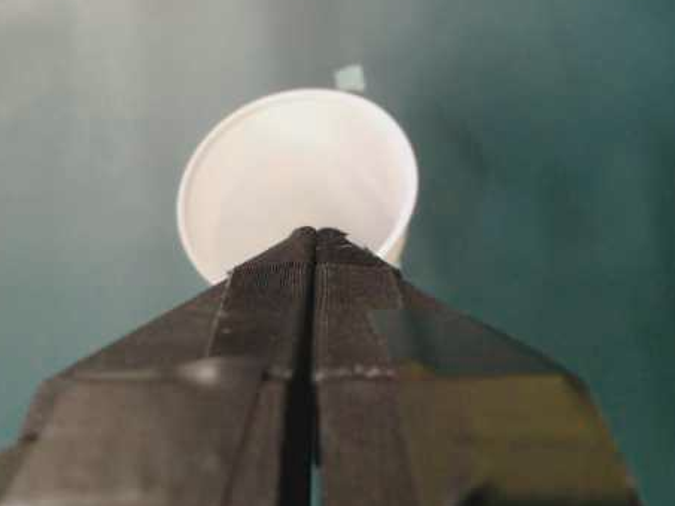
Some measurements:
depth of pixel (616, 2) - 406 mm
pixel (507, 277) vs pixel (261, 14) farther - Pixel (261, 14)
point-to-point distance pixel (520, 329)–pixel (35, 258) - 200 mm
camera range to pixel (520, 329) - 341 mm
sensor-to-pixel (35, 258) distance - 389 mm
